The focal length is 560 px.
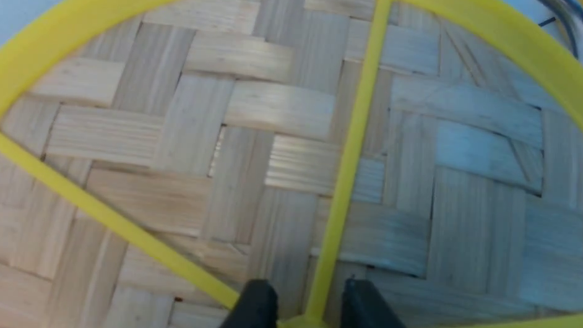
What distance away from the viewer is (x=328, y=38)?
13.7cm

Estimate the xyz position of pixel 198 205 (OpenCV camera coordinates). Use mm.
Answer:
(-20, 9, 120)

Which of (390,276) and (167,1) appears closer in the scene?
(390,276)

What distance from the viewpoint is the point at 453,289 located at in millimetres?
117

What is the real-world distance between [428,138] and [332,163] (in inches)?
0.91

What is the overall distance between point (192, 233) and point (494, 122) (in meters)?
0.073

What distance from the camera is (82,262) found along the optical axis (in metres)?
0.120

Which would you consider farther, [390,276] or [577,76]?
[577,76]

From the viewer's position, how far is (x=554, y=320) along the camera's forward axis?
0.391 ft

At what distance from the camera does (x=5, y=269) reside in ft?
0.407

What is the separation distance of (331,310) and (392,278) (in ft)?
0.047

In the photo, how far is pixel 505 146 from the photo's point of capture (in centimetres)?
12.9

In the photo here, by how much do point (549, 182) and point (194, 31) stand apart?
9.1cm

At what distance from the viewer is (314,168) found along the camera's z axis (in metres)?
0.123

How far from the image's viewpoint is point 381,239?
118 mm

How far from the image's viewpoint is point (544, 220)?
125mm

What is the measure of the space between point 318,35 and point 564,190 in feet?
0.224

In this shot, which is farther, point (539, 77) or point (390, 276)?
point (539, 77)

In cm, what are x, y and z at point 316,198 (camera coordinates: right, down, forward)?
(0.5, 0.7, 12.0)

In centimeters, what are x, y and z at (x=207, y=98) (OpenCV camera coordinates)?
(-1.9, -1.5, 12.9)
